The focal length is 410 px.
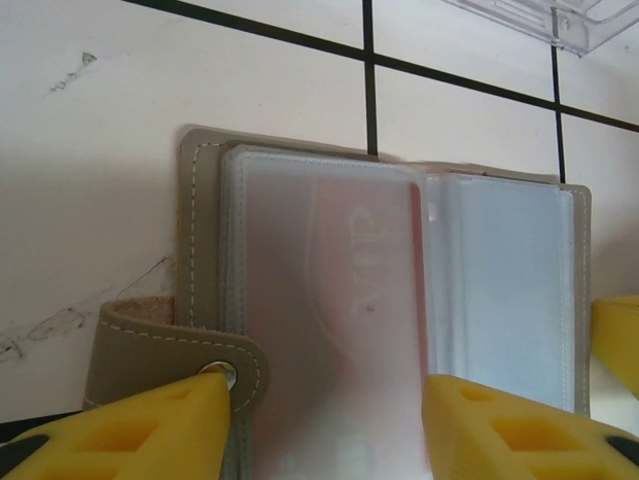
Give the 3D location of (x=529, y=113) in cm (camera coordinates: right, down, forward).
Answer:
(8.7, -5.2, 16.7)

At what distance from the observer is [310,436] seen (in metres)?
0.102

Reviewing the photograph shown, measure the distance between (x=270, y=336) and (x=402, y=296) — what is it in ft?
0.138

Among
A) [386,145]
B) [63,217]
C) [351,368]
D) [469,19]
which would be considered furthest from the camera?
[469,19]

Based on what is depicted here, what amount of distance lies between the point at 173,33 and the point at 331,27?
0.159ft

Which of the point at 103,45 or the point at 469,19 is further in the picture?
the point at 469,19

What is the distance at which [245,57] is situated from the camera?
0.112 meters

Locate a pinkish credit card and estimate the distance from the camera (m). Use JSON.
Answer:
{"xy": [368, 273], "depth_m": 0.114}

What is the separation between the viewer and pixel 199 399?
3.02 inches

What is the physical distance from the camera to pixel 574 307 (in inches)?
6.23

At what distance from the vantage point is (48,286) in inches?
3.42

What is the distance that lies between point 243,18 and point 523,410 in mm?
116

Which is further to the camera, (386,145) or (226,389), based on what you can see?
(386,145)

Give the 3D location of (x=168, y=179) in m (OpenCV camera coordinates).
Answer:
(-0.037, -0.015, 0.100)

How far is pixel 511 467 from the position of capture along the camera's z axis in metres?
0.055

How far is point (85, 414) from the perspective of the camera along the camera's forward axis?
0.071 meters

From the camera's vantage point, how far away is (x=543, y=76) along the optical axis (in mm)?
174

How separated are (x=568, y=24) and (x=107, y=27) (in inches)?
7.57
